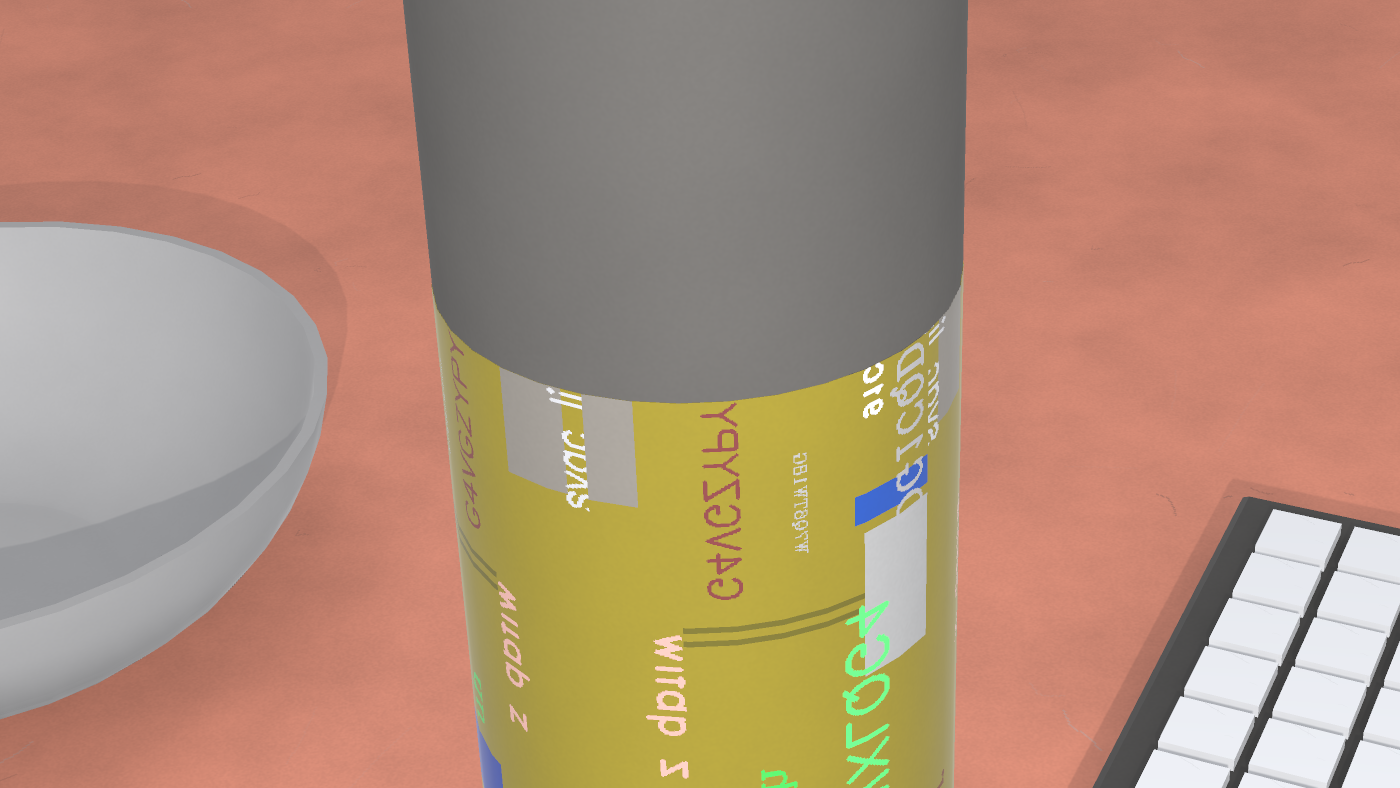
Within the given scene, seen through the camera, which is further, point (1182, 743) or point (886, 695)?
point (1182, 743)

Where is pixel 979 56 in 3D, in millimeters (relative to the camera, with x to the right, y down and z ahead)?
(93, -113, 874)

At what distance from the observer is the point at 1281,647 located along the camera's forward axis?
1.858ft

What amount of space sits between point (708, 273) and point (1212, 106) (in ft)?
1.583

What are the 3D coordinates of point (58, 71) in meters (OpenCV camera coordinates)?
(-0.218, -0.110, 0.891)

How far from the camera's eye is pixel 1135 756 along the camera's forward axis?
21.33 inches

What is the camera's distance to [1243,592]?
584 millimetres

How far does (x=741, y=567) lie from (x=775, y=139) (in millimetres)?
74

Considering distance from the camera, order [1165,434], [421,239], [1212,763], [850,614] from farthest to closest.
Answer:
[421,239]
[1165,434]
[1212,763]
[850,614]

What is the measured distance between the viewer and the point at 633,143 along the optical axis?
376 millimetres

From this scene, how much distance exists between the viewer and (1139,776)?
1.760ft

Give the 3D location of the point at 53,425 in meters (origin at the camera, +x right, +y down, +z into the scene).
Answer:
(-0.166, 0.008, 0.672)

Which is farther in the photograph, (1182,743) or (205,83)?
(205,83)

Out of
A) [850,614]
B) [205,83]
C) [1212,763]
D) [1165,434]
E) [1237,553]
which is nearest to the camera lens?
[850,614]

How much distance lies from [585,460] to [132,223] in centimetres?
41.9

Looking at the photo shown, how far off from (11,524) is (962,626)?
0.774ft

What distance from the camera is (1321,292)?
731 millimetres

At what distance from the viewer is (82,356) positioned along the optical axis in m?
0.676

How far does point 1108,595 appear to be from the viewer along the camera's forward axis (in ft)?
2.013

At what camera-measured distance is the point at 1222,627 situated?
573 mm

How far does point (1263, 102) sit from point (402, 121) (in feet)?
0.906

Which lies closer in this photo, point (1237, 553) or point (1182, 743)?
point (1182, 743)

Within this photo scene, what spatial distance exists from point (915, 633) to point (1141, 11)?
1.651ft
